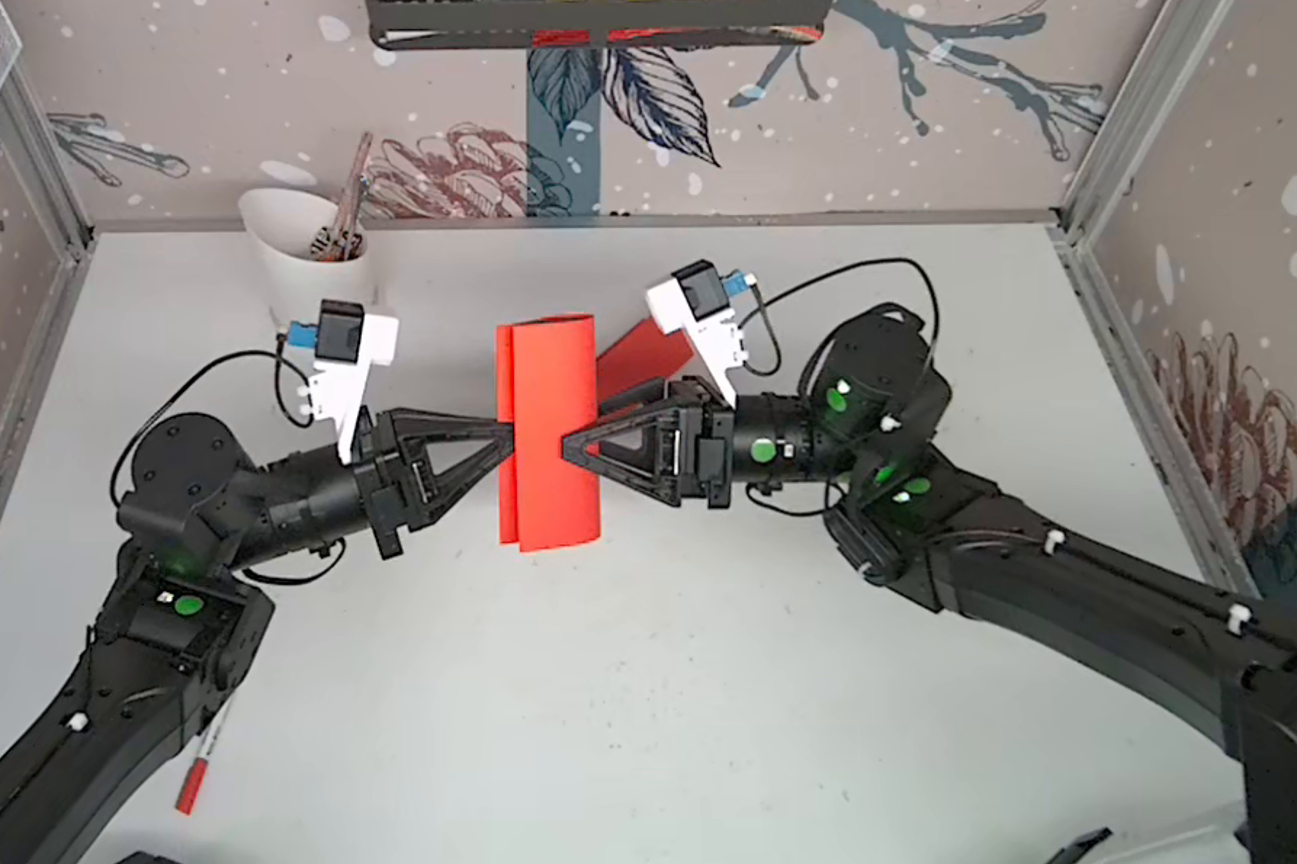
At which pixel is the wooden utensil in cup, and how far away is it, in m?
(333, 243), 1.111 m
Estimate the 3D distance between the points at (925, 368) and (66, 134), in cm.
97.0
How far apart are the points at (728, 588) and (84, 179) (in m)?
0.849
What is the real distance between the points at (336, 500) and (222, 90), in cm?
66.5
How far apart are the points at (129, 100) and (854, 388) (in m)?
0.886
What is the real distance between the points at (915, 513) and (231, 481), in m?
0.395
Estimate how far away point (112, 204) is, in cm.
125.1
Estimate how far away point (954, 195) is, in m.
1.266
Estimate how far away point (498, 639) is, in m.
0.914
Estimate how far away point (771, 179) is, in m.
1.250
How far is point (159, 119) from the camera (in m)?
1.181
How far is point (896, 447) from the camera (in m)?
0.608
